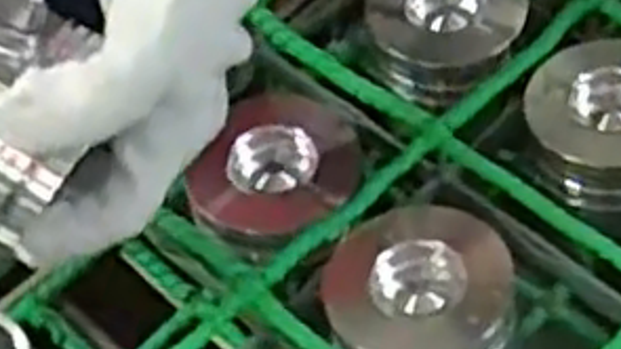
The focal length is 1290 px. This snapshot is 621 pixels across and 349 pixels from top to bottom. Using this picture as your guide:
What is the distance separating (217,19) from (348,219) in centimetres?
17.4

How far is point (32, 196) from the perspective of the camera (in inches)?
20.25

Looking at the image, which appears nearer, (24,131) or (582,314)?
(24,131)

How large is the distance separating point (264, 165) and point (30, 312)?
168 millimetres

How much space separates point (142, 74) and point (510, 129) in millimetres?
270

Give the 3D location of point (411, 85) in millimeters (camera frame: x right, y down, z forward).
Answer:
(60, -53, 761)

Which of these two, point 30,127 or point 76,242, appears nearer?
point 30,127

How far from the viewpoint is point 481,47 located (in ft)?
2.442

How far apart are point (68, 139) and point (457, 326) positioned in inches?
8.72

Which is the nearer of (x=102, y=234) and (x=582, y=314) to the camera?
(x=102, y=234)

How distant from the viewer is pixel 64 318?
75.9cm

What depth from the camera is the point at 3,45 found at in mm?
528

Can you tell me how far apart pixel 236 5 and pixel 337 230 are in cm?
16.4

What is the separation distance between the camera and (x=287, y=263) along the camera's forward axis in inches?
25.57

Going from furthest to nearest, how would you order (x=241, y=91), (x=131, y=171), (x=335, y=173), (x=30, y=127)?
(x=241, y=91)
(x=335, y=173)
(x=131, y=171)
(x=30, y=127)

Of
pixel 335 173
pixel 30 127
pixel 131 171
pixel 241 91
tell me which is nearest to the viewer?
pixel 30 127

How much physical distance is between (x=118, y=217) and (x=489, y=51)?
0.277m

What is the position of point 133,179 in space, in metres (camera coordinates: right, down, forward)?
(-0.073, 0.002, 0.544)

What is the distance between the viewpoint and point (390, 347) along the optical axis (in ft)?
2.061

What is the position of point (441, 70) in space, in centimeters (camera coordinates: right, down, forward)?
(7.6, -6.1, 75.0)

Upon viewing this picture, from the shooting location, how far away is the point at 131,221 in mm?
556

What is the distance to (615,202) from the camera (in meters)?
0.696

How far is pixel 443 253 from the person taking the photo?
0.634 meters
